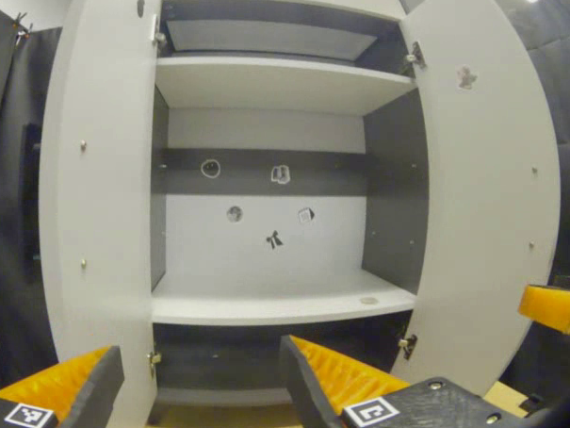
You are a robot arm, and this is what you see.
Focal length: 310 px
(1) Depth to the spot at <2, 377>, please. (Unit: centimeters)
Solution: Close to 53.4 centimeters.
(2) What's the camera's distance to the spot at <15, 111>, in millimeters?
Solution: 573 millimeters from the camera.
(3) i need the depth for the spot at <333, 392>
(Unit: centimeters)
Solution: I'd estimate 12.6 centimeters.
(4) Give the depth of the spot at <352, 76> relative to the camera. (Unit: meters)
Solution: Roughly 0.530 meters.
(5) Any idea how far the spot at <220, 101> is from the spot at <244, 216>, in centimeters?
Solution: The distance is about 32.5 centimeters.
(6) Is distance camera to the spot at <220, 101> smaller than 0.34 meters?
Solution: no
